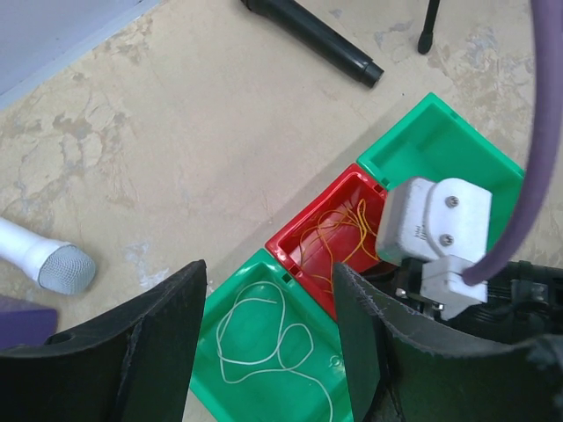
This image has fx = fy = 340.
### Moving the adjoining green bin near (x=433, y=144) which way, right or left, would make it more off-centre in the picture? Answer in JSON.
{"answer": "right"}

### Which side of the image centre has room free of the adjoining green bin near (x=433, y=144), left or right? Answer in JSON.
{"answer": "left"}

